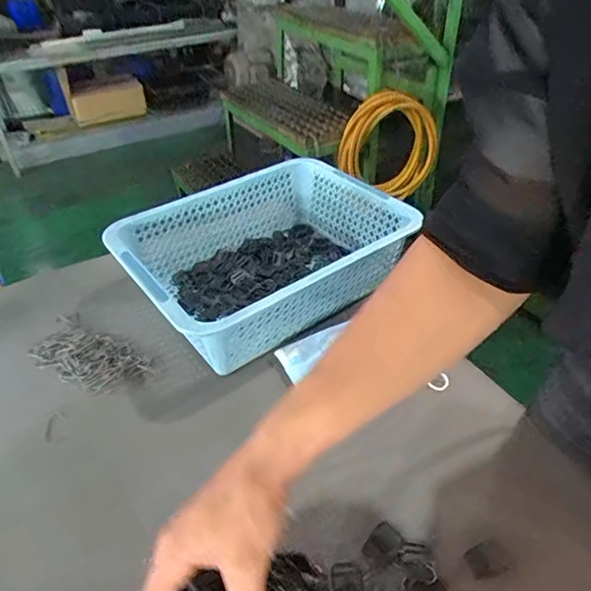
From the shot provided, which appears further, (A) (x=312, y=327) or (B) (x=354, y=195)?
(B) (x=354, y=195)

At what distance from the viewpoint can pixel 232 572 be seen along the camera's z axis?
256mm

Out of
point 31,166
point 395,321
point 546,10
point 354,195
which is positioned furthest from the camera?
point 31,166

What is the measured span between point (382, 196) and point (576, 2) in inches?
21.87

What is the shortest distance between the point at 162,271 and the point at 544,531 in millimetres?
610

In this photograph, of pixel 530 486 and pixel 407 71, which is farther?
pixel 407 71

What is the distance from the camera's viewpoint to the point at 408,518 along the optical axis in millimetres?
473

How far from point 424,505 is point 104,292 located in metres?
0.56

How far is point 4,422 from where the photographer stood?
56.0cm

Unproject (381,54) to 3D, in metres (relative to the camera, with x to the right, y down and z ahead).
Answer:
(0.281, -0.789, 1.562)

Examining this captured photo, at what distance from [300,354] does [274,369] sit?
1.61 inches

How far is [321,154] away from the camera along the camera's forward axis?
62.41 inches

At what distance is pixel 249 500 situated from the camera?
26.8 cm

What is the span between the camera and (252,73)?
2543mm

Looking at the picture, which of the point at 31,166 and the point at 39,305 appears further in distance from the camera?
the point at 31,166

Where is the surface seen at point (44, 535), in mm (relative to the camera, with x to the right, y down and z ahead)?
(-246, 235, 467)

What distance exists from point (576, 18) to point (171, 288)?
2.144 ft

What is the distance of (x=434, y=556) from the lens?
0.44m

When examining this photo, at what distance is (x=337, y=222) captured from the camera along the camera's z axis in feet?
2.74

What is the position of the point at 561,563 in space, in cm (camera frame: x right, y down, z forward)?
(23.9, 24.0, 42.9)

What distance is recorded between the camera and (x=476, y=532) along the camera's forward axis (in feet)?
1.49

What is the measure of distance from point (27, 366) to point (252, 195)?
0.43 m

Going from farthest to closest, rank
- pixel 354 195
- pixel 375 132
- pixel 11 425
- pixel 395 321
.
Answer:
pixel 375 132 > pixel 354 195 > pixel 11 425 > pixel 395 321
